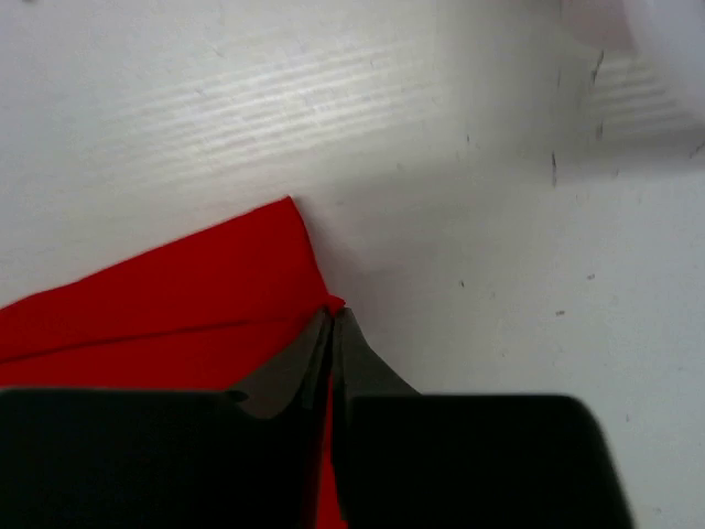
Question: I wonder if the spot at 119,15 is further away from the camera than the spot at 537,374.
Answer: no

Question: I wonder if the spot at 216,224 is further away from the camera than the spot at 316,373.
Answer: yes

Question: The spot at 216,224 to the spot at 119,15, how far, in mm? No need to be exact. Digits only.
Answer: 90

